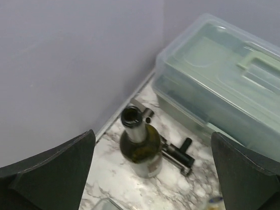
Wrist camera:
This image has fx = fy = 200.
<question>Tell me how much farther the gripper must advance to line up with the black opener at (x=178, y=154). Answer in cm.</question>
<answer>15.2cm more.</answer>
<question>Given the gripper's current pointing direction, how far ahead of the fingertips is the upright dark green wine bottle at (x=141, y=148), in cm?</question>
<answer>7.6cm from the fingertips.</answer>
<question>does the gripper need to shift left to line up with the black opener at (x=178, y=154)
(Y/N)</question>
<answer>N</answer>
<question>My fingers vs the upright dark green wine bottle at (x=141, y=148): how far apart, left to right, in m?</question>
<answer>Roughly 0.026m left for the upright dark green wine bottle at (x=141, y=148).</answer>
